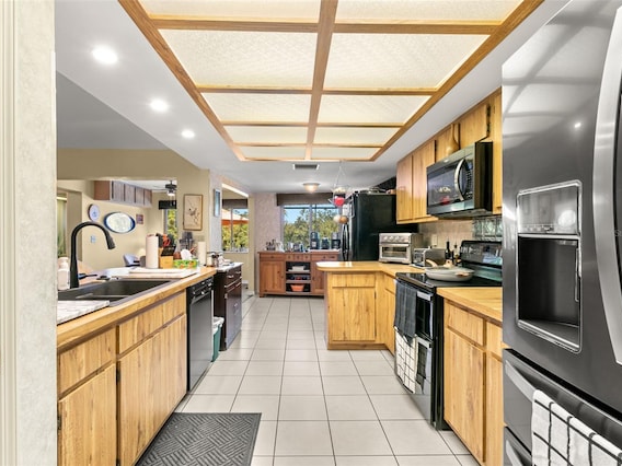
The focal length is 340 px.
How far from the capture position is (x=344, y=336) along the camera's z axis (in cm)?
362

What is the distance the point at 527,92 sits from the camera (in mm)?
1032

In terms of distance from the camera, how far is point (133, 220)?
784 centimetres

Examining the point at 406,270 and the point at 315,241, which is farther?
the point at 315,241

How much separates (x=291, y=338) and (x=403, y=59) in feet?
10.6

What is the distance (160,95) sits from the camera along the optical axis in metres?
2.22

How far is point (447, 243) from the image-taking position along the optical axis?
3645mm

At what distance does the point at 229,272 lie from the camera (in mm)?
3842

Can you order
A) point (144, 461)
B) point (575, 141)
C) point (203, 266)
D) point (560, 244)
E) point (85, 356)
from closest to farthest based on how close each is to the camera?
point (575, 141) < point (560, 244) < point (85, 356) < point (144, 461) < point (203, 266)

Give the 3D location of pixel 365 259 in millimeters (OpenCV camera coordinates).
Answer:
(707, 351, 4440)

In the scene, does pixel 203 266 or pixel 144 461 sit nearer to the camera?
pixel 144 461

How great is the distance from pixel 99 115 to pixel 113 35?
2160 millimetres

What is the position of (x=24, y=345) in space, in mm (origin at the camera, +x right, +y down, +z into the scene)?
(-739, 289, 851)

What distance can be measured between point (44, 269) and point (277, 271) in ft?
20.0

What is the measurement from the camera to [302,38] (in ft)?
5.35

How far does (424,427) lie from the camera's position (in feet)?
7.19

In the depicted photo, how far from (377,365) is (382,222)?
1906 millimetres

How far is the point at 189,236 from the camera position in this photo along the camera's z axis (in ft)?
13.7

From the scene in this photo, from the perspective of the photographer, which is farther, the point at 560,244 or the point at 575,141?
the point at 560,244

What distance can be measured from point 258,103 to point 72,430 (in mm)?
2059

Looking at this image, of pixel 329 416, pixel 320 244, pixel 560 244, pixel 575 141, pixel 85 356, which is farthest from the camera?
pixel 320 244

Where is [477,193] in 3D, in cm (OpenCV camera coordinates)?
(113, -27, 231)

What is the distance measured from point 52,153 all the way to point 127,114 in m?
1.82
